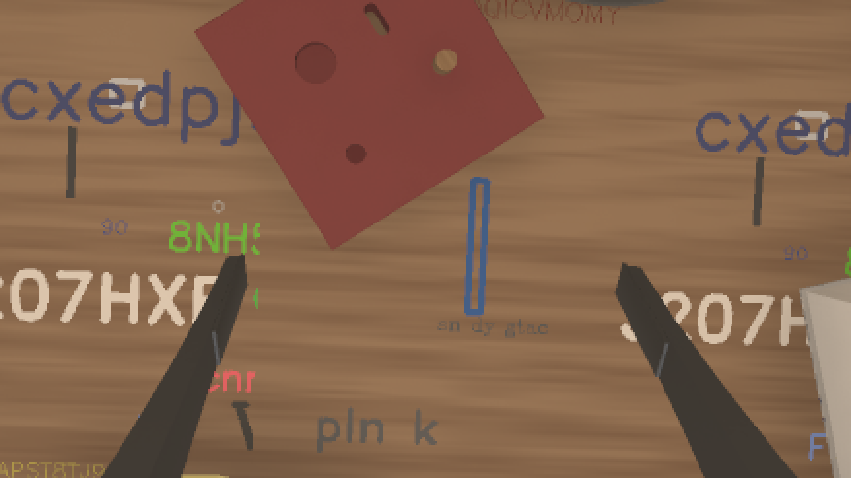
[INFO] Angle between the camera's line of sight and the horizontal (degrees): 81°
